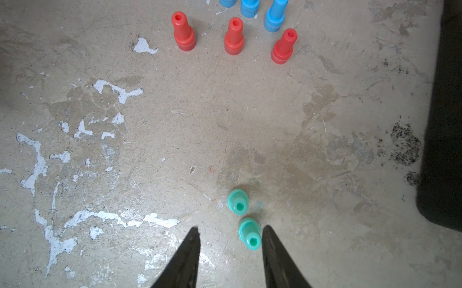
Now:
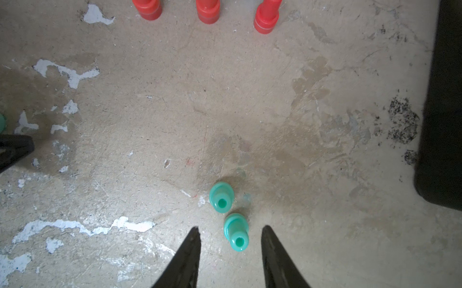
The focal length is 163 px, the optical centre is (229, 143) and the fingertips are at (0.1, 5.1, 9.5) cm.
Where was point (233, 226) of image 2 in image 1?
[247, 229]
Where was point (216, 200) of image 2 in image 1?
[235, 204]
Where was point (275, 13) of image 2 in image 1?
[290, 48]
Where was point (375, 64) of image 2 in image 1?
[379, 93]
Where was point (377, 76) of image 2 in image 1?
[381, 103]
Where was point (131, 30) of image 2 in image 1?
[170, 59]
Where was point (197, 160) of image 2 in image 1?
[218, 168]
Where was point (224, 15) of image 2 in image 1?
[246, 48]
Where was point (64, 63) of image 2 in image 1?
[116, 83]
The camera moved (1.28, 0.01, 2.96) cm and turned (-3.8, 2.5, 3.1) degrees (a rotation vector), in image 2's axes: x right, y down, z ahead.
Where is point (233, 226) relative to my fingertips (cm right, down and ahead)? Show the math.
In image 1: (247, 229)
Lens distortion: small, but non-square pixels can throw off triangulation
Depth by eye ≈ 15.6 cm
Right of the camera ≈ 0.3 cm
Down from the camera ≈ 7.5 cm
From the fingertips = (right, down, depth) − fingertips = (0.3, 7.5, 15.6) − (0.1, 5.1, 9.5) = (0.2, 2.4, 6.1) cm
Would the fingertips close on that exact spot? no
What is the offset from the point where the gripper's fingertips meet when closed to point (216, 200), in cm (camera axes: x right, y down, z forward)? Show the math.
In image 1: (235, 204)
Lens distortion: small
With the camera's turn undone = (235, 204) rotated by (3.8, -2.5, -3.1) degrees = (231, 192)
Shift in x = 231 − 216 = 15 px
Pixels from centre = 231 − 229 = 2 px
Depth = (focal length × move right − pixels from centre × move ahead) ÷ shift = (163 × 1.28 − 2 × 2.96) ÷ 15 = (208.64 − 5.92) ÷ 15 = 202.72 ÷ 15 = 13.5 cm
Right of the camera ≈ -1.1 cm
Down from the camera ≈ 4.5 cm
From the fingertips = (right, down, depth) − fingertips = (-1.1, 4.5, 13.5) − (0.1, 5.1, 9.5) = (-1.2, -0.6, 4.0) cm
Would the fingertips close on that exact spot? no
